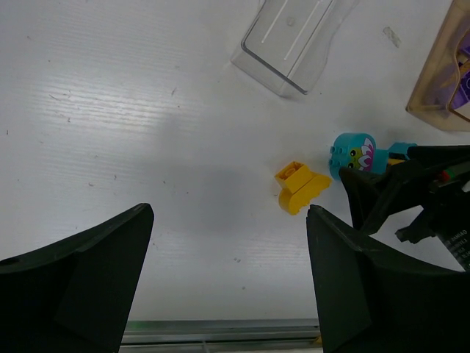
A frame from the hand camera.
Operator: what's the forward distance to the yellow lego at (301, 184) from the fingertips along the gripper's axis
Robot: around 4.8 in
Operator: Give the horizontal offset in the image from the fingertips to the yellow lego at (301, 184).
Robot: right 3.2 in
